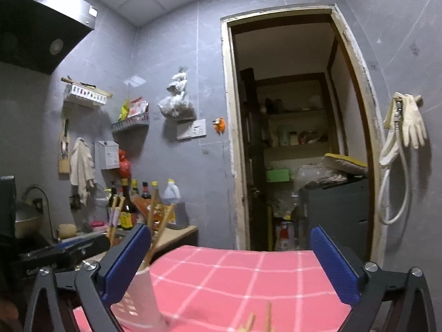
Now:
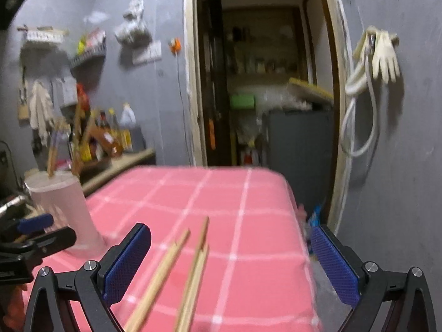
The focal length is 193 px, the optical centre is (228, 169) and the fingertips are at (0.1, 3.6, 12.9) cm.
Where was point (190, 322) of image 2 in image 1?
out of view
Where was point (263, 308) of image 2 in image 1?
out of view
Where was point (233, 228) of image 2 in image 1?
[294, 311]
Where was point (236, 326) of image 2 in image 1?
out of view
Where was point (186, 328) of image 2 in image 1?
out of view
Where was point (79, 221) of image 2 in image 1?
[145, 304]
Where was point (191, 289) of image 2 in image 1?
out of view
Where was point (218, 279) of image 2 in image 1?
out of view
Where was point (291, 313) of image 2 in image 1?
out of view
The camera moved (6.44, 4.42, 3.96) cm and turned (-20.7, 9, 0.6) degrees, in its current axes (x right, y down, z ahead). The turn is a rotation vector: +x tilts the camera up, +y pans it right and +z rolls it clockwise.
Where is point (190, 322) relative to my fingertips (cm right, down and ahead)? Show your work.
Match in image 1: out of view, so can't triangulate
Estimated depth ≈ 14.6 cm
Right of the camera ≈ -3.9 cm
Down from the camera ≈ 15.4 cm
Offset = (right, down, depth) − fingertips = (-3.9, 15.4, 14.6) − (0.1, 3.6, 12.9) = (-4.0, 11.8, 1.7) cm
Between the fingers? no
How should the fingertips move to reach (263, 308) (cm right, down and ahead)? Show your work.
Match in image 1: out of view, so can't triangulate
Estimated depth ≈ 16.1 cm
Right of the camera ≈ 3.7 cm
Down from the camera ≈ 14.6 cm
Offset = (right, down, depth) − fingertips = (3.7, 14.6, 16.1) − (0.1, 3.6, 12.9) = (3.6, 11.0, 3.2) cm
Between the fingers? no
